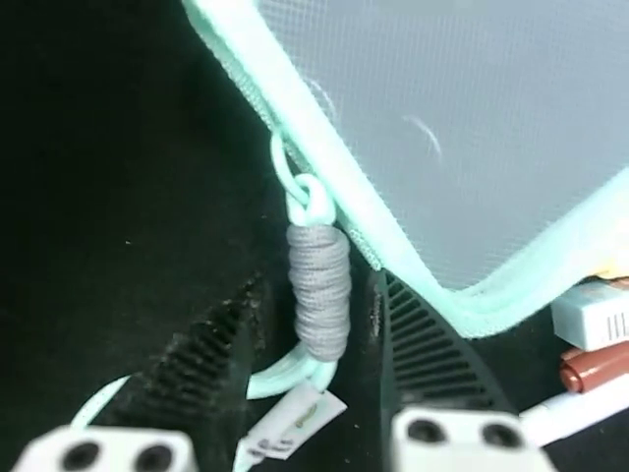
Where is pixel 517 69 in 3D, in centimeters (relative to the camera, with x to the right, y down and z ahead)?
(7.0, -5.3, 14.9)

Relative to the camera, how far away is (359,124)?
0.475 feet

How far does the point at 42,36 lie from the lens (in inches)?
5.06

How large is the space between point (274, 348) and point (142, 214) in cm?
6.1

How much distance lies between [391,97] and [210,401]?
10.6 centimetres

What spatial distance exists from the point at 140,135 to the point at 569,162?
0.143 m

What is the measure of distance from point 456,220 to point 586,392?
7.9cm

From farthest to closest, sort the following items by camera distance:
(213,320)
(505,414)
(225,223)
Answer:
1. (225,223)
2. (213,320)
3. (505,414)

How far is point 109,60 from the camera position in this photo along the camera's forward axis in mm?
132

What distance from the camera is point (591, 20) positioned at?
150mm

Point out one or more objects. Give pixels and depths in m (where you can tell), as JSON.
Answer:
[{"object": "grey-wrapped cord", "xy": [319, 289]}, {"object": "small white tag", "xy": [287, 422], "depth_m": 0.152}]

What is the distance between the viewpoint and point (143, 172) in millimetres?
134

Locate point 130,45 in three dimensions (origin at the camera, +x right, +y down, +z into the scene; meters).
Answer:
(-0.052, -0.054, 0.132)

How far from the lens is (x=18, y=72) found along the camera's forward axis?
0.129m

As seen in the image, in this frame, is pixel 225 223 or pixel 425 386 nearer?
pixel 425 386

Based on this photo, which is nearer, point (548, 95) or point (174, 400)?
point (174, 400)

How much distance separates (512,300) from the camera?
6.11 inches

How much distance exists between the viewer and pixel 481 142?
0.151 metres
